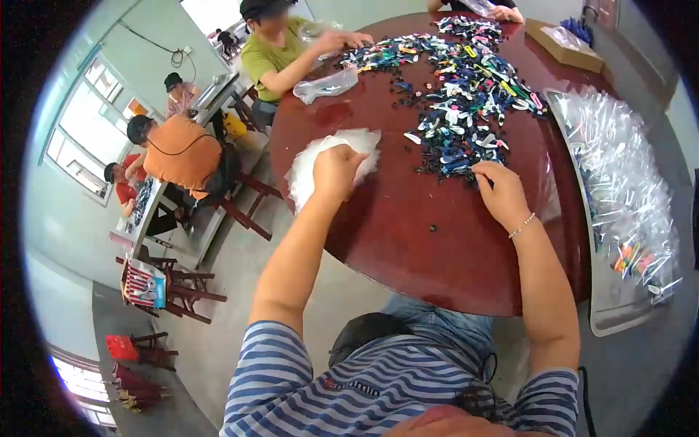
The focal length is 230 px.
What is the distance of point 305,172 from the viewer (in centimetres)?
49.6

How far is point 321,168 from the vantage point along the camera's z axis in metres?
0.370

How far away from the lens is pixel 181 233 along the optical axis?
1653mm

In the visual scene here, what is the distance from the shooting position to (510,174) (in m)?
0.301

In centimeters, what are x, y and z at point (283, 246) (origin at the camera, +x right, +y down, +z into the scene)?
(-13.1, 4.2, 32.4)

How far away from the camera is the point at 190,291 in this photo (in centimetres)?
138.0

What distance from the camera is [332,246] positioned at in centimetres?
41.9

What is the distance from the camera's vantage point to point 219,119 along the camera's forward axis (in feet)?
5.910

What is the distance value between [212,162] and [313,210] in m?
1.004

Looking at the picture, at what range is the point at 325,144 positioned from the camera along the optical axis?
0.516 metres

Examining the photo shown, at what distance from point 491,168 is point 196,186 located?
1250mm

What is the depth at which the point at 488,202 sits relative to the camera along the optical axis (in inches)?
12.89

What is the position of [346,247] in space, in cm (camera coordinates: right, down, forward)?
(-4.1, 5.3, 40.8)

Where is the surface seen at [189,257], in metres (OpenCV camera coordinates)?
(-1.648, 0.349, 1.548)
